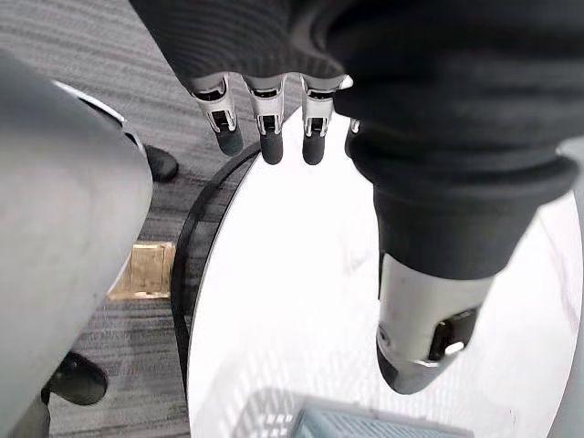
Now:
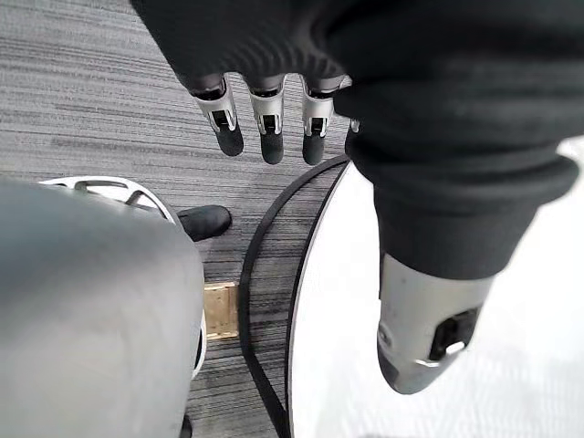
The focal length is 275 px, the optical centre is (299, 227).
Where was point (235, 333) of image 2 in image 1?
[167, 294]
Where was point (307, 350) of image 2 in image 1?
[211, 305]
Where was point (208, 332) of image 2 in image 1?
[136, 290]
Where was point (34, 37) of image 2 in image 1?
out of view
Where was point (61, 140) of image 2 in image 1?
out of view
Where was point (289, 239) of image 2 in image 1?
hidden
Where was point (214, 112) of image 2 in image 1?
on the gripper
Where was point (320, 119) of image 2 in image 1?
on the gripper
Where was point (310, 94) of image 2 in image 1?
on the gripper
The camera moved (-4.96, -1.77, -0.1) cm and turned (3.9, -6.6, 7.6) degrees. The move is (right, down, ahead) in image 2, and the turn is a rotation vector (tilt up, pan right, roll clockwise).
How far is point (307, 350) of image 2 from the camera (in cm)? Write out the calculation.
In image 1: (211, 305)
Lens distortion: small
With the camera's turn undone = (211, 305) rotated by (-3.9, 6.6, -7.6) degrees = (255, 332)
Disparity in x = 255 − 307 = -52 px
Pixels from centre = 255 − 299 = -44 px
Depth = (focal length × move right − pixels from centre × move ahead) ÷ disparity = (275 × (-4.96) − (-44) × (-0.1)) ÷ (-52) = (-1364 − 4.4) ÷ (-52) = -1368.4 ÷ (-52) = 26.3 cm
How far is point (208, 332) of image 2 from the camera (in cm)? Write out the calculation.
In image 1: (136, 290)
Lens distortion: small
With the camera's turn undone = (136, 290) rotated by (-3.9, 6.6, -7.6) degrees = (184, 324)
Disparity in x = 184 − 208 = -24 px
Pixels from centre = 184 − 299 = -115 px
Depth = (focal length × move right − pixels from centre × move ahead) ÷ disparity = (275 × (-4.96) − (-115) × (-0.1)) ÷ (-24) = (-1364 − 11.5) ÷ (-24) = -1375.5 ÷ (-24) = 57.3 cm
